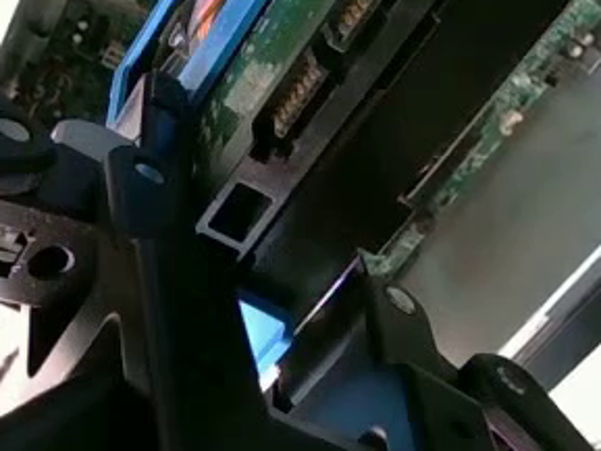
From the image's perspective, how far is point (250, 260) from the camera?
0.411 feet

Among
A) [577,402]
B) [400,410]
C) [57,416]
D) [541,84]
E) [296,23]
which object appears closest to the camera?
[57,416]

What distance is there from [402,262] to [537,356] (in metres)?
0.169

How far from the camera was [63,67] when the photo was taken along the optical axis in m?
0.429

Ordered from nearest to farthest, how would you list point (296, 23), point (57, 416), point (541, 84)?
point (57, 416), point (296, 23), point (541, 84)

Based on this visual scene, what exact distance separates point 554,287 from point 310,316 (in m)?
0.232

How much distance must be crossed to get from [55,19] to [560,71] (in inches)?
10.40

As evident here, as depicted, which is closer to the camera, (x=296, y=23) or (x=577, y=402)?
(x=296, y=23)

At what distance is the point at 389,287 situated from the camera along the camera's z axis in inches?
5.28

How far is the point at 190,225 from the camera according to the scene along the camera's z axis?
0.355 ft

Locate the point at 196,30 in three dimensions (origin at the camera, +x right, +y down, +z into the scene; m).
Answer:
(-0.021, -0.040, 0.166)

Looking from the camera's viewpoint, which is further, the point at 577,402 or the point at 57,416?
the point at 577,402

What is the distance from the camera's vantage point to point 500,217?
17.67 inches

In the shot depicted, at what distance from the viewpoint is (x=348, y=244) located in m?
0.128

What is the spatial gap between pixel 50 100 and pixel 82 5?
0.058 m

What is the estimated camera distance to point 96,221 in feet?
0.357

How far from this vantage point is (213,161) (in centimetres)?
12.7

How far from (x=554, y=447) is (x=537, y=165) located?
1.112ft

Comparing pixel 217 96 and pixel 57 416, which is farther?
pixel 217 96

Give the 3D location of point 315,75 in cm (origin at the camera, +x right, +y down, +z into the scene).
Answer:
(0.2, -2.1, 11.5)

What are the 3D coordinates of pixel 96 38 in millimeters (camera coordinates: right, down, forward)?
(-107, -99, 422)

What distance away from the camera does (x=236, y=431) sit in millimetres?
79

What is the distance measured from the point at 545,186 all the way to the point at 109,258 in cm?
35.5
